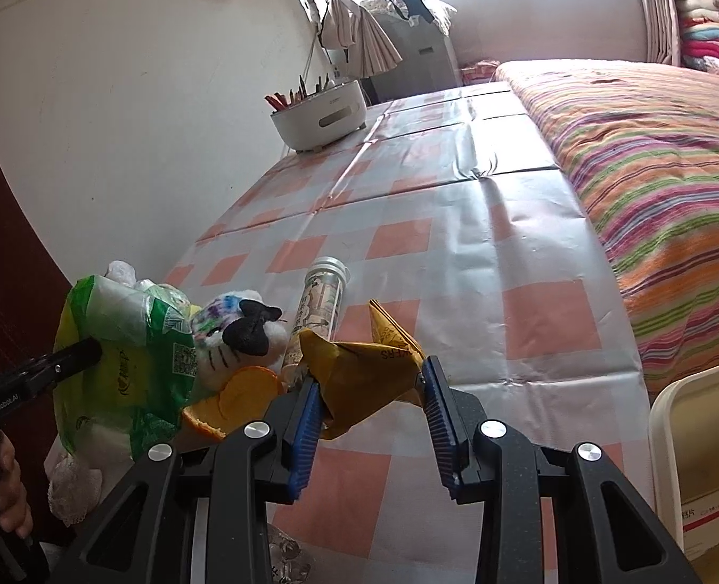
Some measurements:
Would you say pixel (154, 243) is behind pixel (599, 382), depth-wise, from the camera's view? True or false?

true

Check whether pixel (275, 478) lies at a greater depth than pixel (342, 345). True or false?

false

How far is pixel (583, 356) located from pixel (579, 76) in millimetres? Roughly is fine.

924

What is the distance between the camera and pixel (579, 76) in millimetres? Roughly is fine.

605

